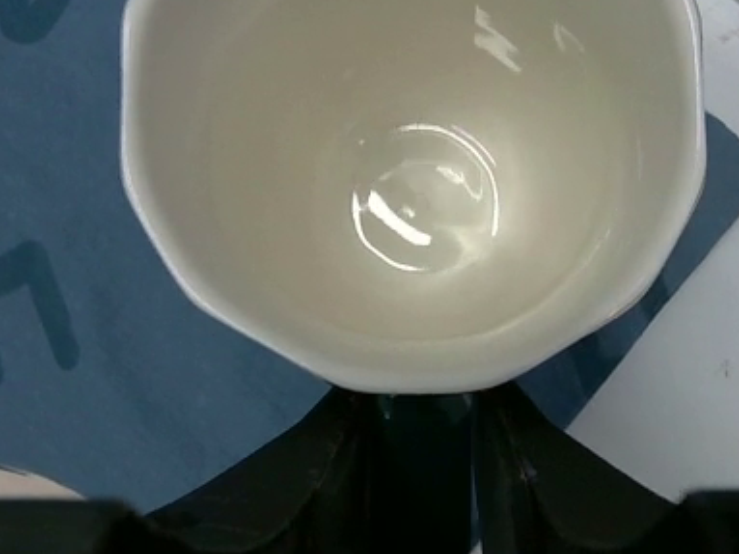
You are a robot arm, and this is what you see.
### Report the depth value at the spot at x=246, y=498. In centimetres, please. Leave out the unit.
8.1

### From where this photo was taken, how far away is the spot at x=527, y=203? In centimetres, please. Leave out the unit.
13.4

### How far into the scene is the spot at x=452, y=446, counting from the camera? In centimetres, please. Leave out the unit.
12.3

### how far away is the white-lined dark cup at pixel x=413, y=99 from the camera in this shot
In centimetres, please. Leave out the unit.
13.7

### Determine whether the spot at x=109, y=473 is positioned at a distance of less than 10 centimeters from the camera. True or false?
False

